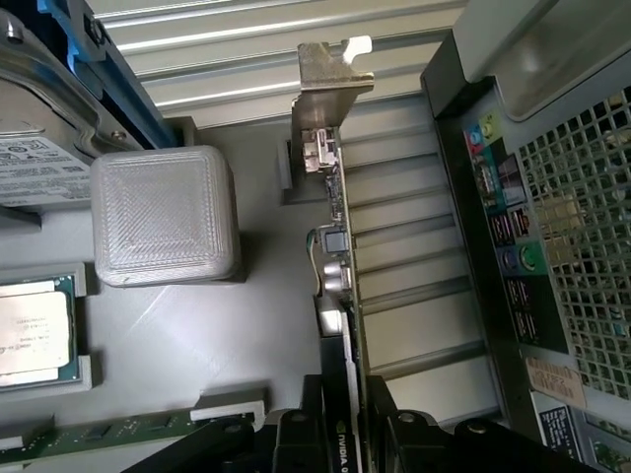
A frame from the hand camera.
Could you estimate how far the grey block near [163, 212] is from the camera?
3.1 inches.
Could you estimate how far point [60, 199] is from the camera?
7.4 inches.
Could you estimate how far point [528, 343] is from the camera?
7.9 inches.
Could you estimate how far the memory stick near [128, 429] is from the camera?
7.5 inches.
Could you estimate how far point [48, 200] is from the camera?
7.3 inches.
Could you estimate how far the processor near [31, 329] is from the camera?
7.5 inches.
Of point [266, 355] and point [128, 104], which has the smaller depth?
Point [128, 104].
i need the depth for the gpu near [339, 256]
5.4 inches.
